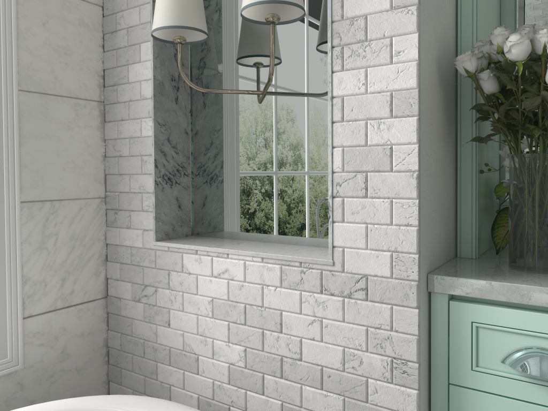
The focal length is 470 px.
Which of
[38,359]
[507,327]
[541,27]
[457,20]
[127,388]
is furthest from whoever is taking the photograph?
[127,388]

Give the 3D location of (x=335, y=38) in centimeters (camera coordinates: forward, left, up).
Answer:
(126, -16, 39)

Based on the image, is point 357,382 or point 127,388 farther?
point 127,388

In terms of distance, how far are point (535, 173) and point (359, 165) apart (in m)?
0.44

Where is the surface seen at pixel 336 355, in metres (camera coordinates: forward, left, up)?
(1.28, -0.17, -0.46)

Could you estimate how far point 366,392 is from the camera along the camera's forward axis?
4.06 feet

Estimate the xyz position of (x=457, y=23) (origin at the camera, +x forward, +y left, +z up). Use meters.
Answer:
(1.45, -0.56, 0.50)

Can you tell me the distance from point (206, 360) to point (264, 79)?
95 cm

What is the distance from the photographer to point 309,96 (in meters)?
1.52

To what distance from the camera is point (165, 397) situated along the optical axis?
5.46 feet

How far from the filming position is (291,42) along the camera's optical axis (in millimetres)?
1551

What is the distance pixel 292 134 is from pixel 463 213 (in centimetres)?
58

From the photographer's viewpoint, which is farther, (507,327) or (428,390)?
(428,390)

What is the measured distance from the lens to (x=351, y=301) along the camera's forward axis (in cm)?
125

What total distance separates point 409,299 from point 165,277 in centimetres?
86

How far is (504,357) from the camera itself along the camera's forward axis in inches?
44.2

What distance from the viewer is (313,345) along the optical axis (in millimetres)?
1322

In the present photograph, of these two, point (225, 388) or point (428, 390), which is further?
point (225, 388)

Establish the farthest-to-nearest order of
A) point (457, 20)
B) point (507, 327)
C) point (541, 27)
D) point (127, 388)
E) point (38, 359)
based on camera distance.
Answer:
point (127, 388)
point (38, 359)
point (457, 20)
point (541, 27)
point (507, 327)

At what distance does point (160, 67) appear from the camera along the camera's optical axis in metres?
1.68

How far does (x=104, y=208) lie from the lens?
1.82m

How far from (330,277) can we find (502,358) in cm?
45

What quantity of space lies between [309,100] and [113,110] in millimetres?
765
